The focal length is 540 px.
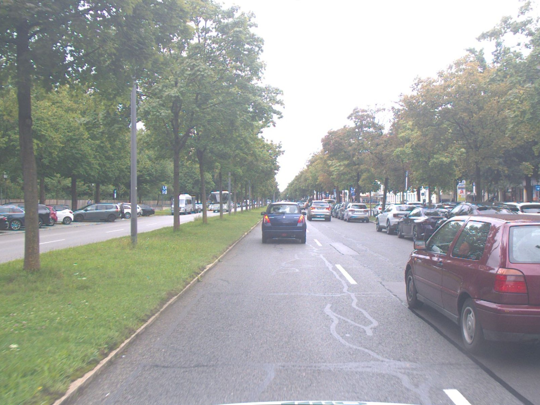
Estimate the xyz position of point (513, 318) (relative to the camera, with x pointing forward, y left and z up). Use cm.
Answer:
(466, -212, -96)

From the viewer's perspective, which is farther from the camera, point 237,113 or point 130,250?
point 237,113

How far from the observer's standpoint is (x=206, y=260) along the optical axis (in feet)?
42.4

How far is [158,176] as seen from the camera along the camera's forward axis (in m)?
80.4

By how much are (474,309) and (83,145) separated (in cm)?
5170

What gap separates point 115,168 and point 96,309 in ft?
172

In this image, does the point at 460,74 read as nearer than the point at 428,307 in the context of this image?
No

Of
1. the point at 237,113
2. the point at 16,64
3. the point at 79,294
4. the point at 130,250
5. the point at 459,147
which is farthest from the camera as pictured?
the point at 459,147

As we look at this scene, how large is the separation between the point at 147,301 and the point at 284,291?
273cm

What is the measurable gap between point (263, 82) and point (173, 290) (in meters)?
14.1

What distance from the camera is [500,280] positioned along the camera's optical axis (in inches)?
197

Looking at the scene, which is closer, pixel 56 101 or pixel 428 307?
pixel 428 307

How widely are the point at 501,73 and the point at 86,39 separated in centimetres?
1301

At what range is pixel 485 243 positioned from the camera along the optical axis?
229 inches

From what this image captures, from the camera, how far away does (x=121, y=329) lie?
231 inches

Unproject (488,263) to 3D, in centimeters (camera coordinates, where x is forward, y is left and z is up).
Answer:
(534, -218, -58)

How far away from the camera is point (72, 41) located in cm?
846

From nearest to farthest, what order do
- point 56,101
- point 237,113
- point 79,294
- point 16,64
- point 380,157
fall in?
point 79,294 < point 16,64 < point 56,101 < point 237,113 < point 380,157

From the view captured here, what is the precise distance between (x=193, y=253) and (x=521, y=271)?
1000 centimetres

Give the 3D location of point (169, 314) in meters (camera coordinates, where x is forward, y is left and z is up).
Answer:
(7.42, 1.35, -1.44)

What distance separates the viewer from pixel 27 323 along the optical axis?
19.2 ft

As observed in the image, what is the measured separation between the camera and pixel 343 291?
31.0 ft

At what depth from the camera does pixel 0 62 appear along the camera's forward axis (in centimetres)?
881
